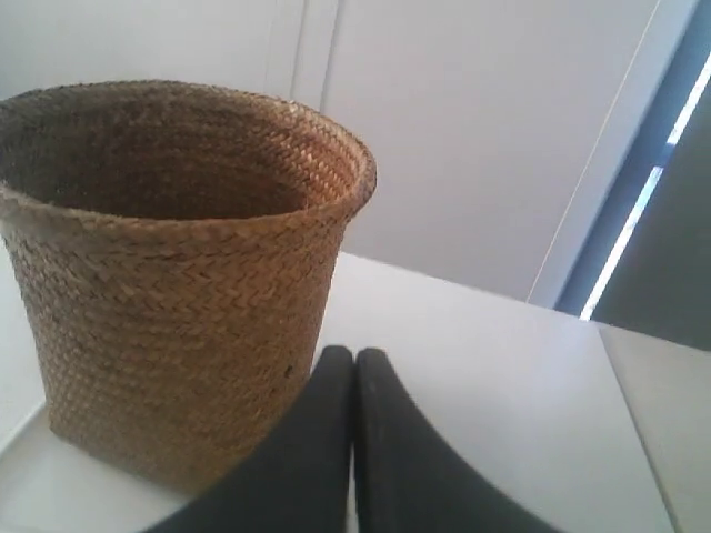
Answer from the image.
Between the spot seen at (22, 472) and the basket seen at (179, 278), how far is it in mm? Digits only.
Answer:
231
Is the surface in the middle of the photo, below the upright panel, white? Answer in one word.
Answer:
Yes
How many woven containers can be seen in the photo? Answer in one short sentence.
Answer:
There is one woven container.
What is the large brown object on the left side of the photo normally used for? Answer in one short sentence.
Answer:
It is normally used for holding or storing things.
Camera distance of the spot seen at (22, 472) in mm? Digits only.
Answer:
394
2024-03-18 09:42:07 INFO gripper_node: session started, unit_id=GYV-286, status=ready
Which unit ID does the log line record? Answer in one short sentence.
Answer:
The unit ID recorded is GYV-286.
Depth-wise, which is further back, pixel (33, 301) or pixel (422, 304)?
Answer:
pixel (422, 304)
